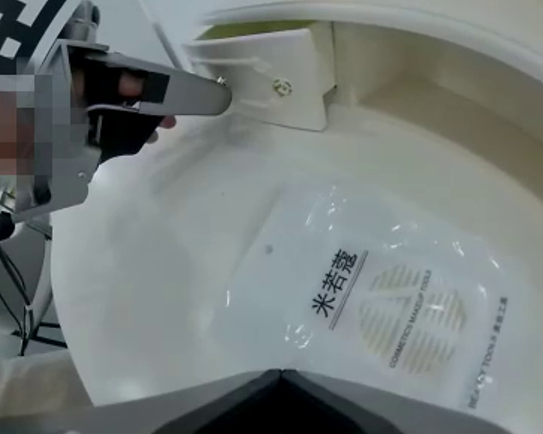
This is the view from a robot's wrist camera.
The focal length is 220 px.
Let me know the depth of pixel <186, 386>. [centimetres] Answer: 9.5 cm
In terms of depth, which comes first from the camera: pixel <219, 133> or pixel <456, 225>? Answer: Pixel <456, 225>
Which object, pixel <168, 383> or pixel <293, 174>, has more distance to the camera? Answer: Pixel <293, 174>
So how far away from us is pixel <416, 189> in this picture (centimetres)? Answer: 12.5 cm
What's the depth to pixel <436, 177> (centimetres)? Answer: 12.7 cm
Let me check the distance from pixel <219, 133> to pixel <168, 383>. [centimetres] Answer: 20.1 cm
